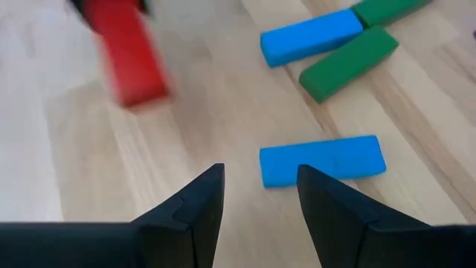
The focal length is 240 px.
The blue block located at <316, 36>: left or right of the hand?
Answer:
Right.
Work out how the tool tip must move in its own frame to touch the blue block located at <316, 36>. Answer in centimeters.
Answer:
Right by 4.8 centimetres, then up by 6.5 centimetres, then forward by 10.4 centimetres.
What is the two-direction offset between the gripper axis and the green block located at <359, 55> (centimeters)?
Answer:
Right by 7.7 centimetres, then up by 5.1 centimetres.
